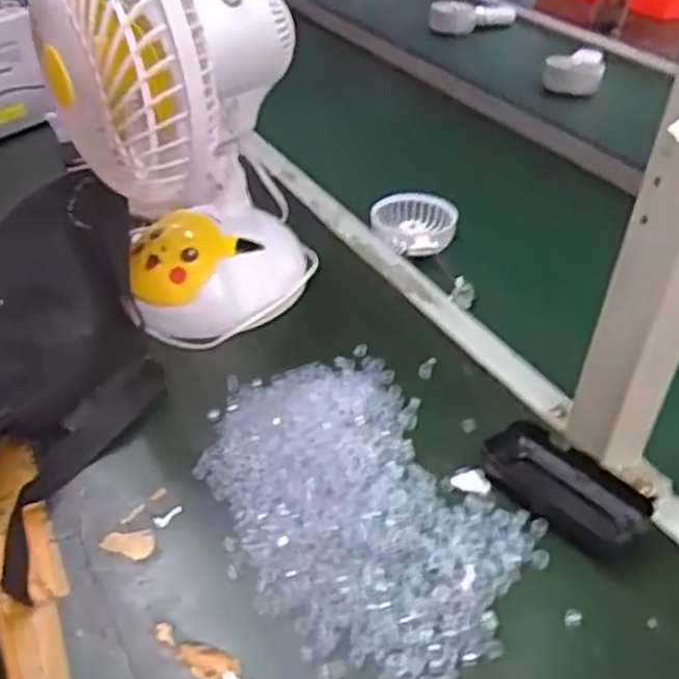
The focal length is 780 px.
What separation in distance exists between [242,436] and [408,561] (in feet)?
0.497

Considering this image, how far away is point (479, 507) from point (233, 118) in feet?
1.159

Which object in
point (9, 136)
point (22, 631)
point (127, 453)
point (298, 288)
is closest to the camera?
point (22, 631)

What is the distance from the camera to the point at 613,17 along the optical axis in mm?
1467

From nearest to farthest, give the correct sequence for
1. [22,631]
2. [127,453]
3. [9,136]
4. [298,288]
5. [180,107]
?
[22,631] < [180,107] < [127,453] < [298,288] < [9,136]

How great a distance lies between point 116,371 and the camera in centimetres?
58.8

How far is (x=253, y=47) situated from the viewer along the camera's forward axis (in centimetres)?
58.8

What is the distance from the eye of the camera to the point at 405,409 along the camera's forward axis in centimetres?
58.9

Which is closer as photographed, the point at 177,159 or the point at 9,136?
the point at 177,159

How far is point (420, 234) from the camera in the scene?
2.657ft

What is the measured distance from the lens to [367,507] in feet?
1.666

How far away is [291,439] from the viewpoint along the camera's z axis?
549mm

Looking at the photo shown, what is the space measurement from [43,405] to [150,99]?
8.58 inches

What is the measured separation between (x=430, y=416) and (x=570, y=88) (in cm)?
84.4

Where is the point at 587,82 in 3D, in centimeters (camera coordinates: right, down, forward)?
(38.3, -39.7, 123.2)

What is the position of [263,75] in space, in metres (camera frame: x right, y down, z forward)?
(-0.059, -0.204, 0.598)

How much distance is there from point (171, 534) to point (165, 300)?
222 millimetres

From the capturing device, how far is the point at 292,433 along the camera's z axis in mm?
555

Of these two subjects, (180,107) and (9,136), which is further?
(9,136)

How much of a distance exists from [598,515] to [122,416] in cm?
34.1

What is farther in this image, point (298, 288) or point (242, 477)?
point (298, 288)

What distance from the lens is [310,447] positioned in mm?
546

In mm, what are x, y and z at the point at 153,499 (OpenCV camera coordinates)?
(-126, 108, 518)
